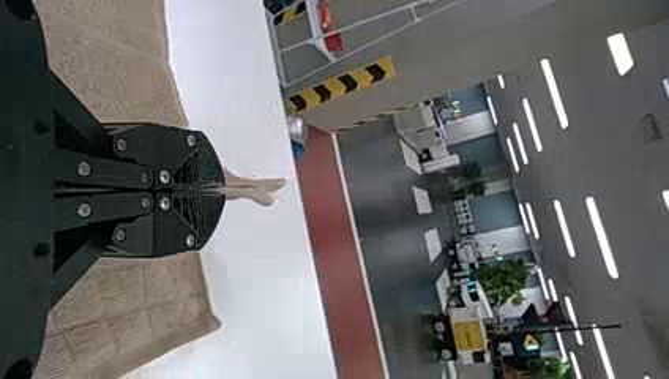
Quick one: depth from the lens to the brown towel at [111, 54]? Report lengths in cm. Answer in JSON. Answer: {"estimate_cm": 28}
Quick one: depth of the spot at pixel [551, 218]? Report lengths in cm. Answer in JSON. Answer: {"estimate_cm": 824}
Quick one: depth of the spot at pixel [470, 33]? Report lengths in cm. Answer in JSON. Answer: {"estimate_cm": 192}
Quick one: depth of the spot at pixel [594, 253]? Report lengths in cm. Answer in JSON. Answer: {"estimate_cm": 580}
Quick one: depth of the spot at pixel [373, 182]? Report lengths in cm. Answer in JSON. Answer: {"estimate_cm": 424}
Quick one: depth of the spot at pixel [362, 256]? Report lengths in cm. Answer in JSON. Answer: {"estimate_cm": 318}
